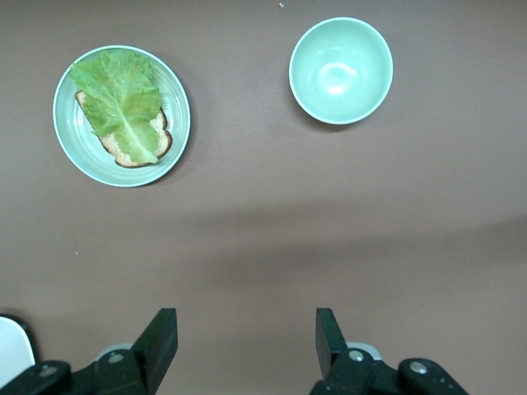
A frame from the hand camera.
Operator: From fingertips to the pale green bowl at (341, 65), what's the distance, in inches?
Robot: 15.8 inches from the fingertips.
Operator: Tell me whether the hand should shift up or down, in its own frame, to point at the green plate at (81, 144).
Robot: To aim directly at the green plate at (81, 144), the end effector must shift, in its own frame, up.
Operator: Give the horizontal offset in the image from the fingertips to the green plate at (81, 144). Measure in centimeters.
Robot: Roughly 26.6 centimeters to the left.
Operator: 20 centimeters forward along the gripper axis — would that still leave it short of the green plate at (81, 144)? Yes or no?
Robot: yes
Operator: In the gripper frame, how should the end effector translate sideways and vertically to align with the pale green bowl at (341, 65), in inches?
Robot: Move 4.6 inches to the right and 9.0 inches up.
